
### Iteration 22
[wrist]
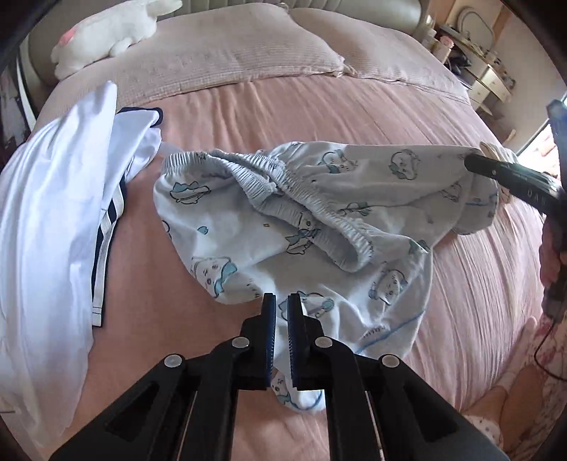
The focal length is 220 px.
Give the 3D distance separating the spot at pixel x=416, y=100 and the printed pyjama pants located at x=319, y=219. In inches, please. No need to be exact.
18 inches.
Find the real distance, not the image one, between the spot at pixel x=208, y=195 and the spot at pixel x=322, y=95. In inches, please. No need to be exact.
10 inches.
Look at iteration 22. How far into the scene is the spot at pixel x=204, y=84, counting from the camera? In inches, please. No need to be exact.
11 inches.

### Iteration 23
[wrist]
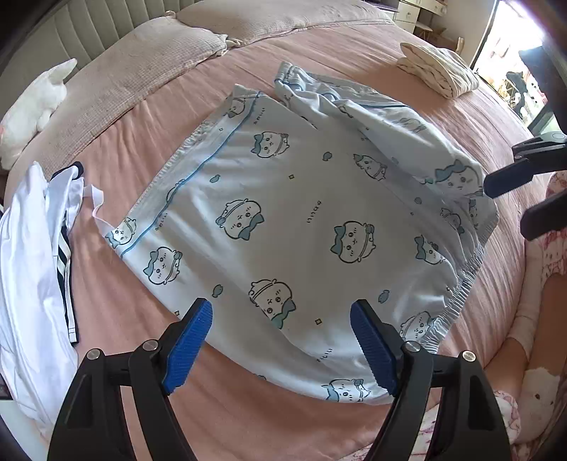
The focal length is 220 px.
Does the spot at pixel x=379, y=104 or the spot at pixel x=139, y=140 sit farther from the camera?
The spot at pixel x=139, y=140.
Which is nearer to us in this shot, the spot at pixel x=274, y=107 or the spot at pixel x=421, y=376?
The spot at pixel x=421, y=376.
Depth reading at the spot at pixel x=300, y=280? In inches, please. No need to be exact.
7 inches.

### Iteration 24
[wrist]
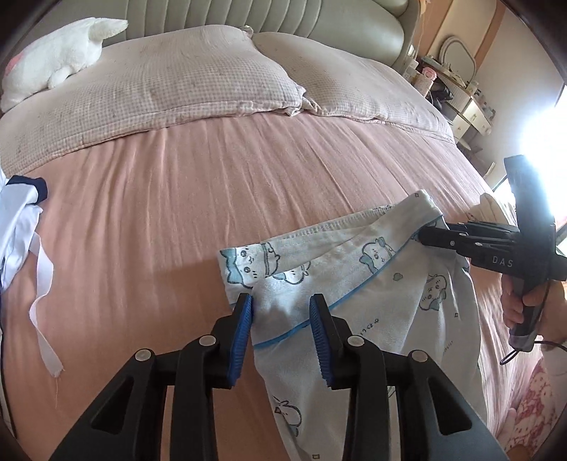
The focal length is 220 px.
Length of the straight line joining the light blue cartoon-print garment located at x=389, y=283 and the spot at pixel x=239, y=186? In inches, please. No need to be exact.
6 inches.
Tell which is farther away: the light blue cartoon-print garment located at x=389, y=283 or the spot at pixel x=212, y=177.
The spot at pixel x=212, y=177.
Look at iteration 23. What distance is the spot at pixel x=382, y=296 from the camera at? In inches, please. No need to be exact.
7 inches.

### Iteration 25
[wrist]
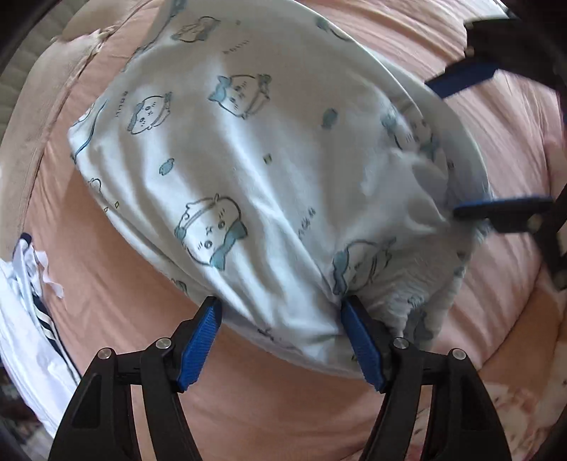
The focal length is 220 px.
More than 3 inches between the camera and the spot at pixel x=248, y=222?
Yes.
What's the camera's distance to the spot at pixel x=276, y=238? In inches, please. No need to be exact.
4 inches.
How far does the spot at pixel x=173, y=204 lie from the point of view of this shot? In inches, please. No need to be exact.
4 inches.
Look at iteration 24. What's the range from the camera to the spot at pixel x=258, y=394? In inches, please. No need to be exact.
4 inches.
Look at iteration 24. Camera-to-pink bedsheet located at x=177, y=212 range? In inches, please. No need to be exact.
6 inches.
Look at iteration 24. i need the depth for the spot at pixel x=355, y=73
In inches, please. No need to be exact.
15 inches.
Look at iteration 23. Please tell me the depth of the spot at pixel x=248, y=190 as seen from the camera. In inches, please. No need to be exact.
8 inches.
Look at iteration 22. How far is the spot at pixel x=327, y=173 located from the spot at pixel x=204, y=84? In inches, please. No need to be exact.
10 inches.
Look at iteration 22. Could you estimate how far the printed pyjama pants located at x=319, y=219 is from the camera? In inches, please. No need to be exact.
7 inches.
